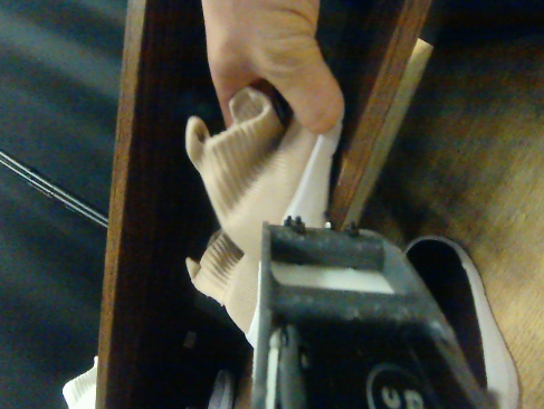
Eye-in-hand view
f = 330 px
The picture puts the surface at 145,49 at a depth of 0.151m.
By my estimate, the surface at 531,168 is 0.201m from the camera.
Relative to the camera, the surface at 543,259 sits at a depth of 0.183m.
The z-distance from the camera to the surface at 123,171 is 0.182m.
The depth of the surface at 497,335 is 0.201m.
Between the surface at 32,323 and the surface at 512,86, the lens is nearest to the surface at 512,86.
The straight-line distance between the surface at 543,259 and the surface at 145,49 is 0.227m.
